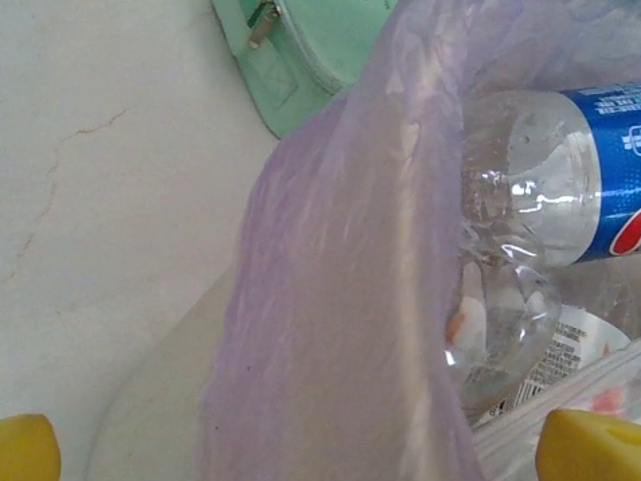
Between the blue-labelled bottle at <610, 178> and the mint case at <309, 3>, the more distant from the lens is the mint case.
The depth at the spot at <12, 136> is 13.7 inches.
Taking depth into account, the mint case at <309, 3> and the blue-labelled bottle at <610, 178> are 14.2 inches apart.
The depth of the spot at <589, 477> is 3.2 inches.
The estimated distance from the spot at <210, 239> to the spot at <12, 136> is 6.1 inches.
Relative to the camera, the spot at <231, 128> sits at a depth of 18.1 inches.
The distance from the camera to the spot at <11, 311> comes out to 12.1 inches.
